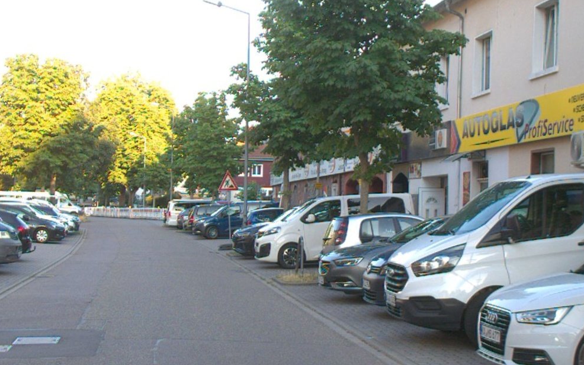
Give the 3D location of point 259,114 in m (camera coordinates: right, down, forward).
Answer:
(-1.13, -2.24, 33.38)

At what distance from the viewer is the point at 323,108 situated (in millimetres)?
21187

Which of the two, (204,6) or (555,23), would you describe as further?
(204,6)

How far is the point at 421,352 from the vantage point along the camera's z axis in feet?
37.0

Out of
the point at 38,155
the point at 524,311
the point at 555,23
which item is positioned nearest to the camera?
the point at 524,311

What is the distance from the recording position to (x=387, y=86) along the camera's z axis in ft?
71.6

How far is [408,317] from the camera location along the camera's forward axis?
11.5m

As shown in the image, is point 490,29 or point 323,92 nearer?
point 323,92

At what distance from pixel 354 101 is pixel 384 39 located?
2.00m

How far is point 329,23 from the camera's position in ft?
68.7

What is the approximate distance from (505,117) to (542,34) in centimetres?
236

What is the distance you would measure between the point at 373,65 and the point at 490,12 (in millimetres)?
9025

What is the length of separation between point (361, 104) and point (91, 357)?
11.2 meters

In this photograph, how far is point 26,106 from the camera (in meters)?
51.2

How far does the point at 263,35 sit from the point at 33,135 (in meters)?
21.2

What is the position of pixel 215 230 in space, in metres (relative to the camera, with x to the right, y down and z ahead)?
(-3.92, 2.33, 48.56)

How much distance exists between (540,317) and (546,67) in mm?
17074

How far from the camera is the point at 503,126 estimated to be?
26144 millimetres

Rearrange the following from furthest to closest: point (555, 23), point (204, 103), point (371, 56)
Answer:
point (204, 103)
point (555, 23)
point (371, 56)

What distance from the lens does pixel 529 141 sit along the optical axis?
2436 centimetres

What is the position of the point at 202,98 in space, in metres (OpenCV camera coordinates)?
(-6.76, -6.03, 71.91)

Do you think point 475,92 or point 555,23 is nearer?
point 555,23

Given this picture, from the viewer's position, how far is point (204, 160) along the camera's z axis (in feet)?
193
